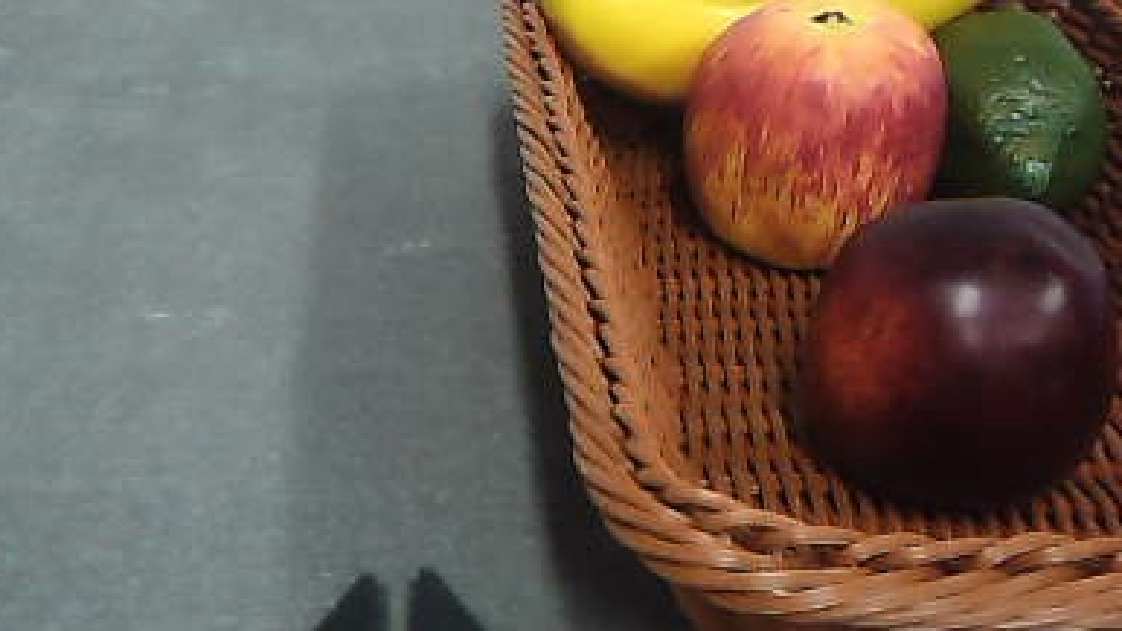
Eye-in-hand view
**Sweeping upward from the bottom border of the picture, would the plum be reached before the dark green fruit at pixel x=1024, y=106?**
Yes

**If I poke the left side of the red-and-yellow apple, as seen in the image, does it move closer to the dark green fruit at pixel x=1024, y=106?**
Yes

**If this photo were mirrored top-to-bottom, would the red-and-yellow apple appear on the left or right of the dark green fruit at pixel x=1024, y=106?**
Left

**In an unaltered print of this photo, which half, left or right, should you tell a friend to check for the plum?**
Right

